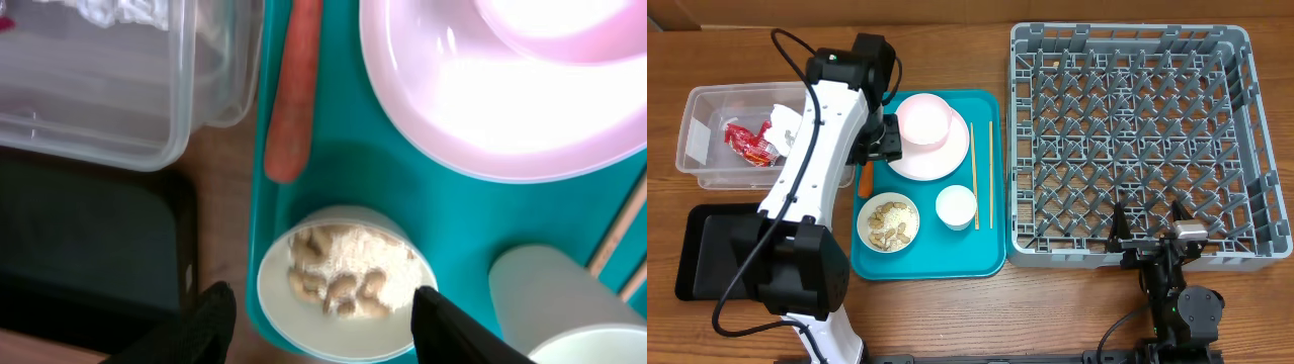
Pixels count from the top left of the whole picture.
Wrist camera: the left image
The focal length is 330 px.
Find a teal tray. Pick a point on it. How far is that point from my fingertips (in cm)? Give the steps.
Where the fingertips would meet: pixel (320, 299), depth ~ 9.5 cm
Teal tray: pixel (444, 211), depth ~ 23.3 cm
Forward = object depth - fingertip depth = 23.3 - 9.5 = 13.8 cm
Right of the fingertips ~ 8.6 cm
Down from the fingertips ~ -1.3 cm
Distance = sqrt(forward**2 + right**2 + down**2) = sqrt(13.8**2 + 8.6**2 + (-1.3)**2) = 16.3 cm
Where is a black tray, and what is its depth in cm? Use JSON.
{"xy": [82, 252], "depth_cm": 30.2}
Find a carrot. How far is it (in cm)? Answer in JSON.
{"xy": [288, 91], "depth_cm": 19.2}
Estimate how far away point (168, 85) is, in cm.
22.3
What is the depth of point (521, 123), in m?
0.20
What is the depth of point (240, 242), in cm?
27.5
